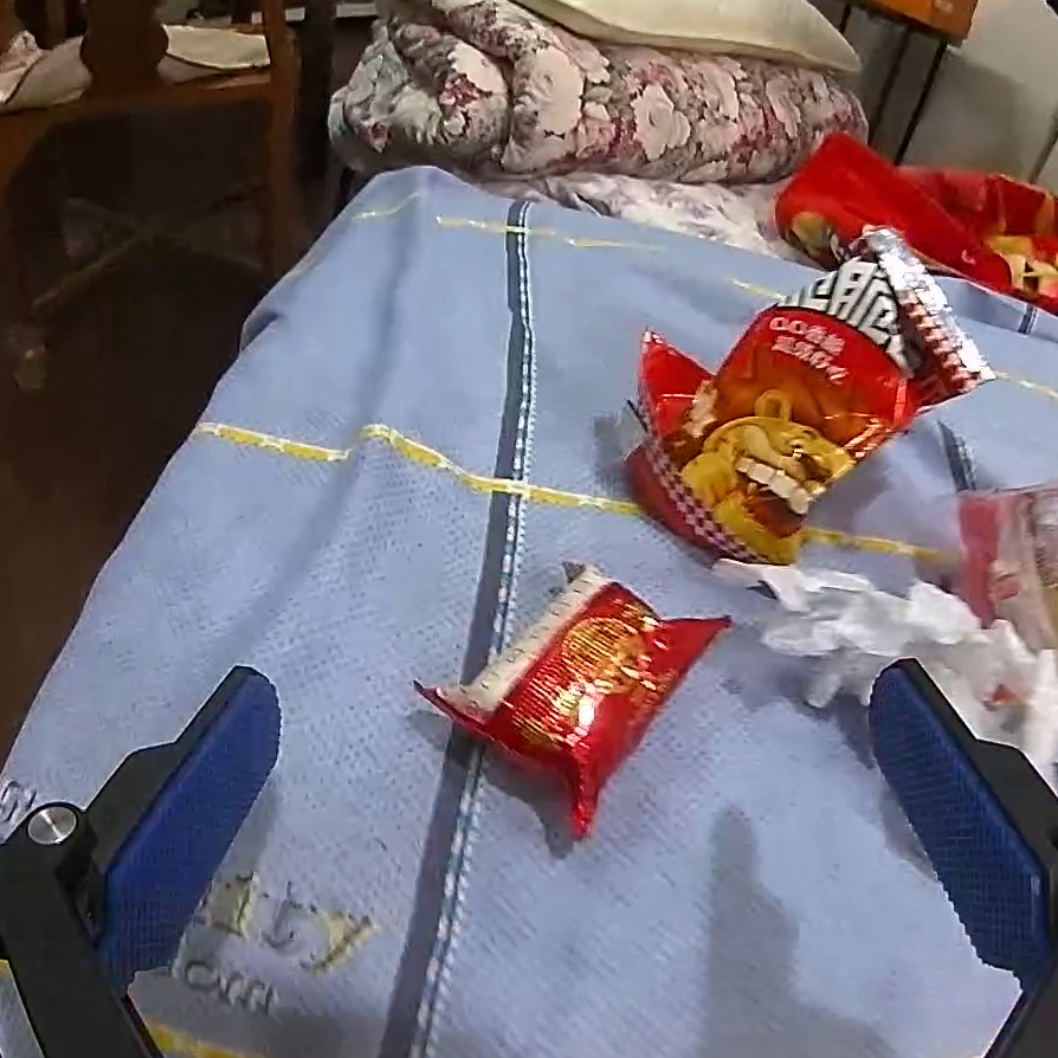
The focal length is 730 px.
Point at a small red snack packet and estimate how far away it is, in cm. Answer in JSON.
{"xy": [585, 688], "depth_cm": 13.9}
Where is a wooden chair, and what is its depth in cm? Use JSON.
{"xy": [126, 43], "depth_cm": 60.0}
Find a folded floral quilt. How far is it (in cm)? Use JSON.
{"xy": [599, 89], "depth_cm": 78.6}
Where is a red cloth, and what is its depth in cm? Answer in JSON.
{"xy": [988, 242], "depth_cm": 82.7}
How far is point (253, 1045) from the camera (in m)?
0.091
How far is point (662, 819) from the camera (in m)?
0.143
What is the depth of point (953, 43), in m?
1.122
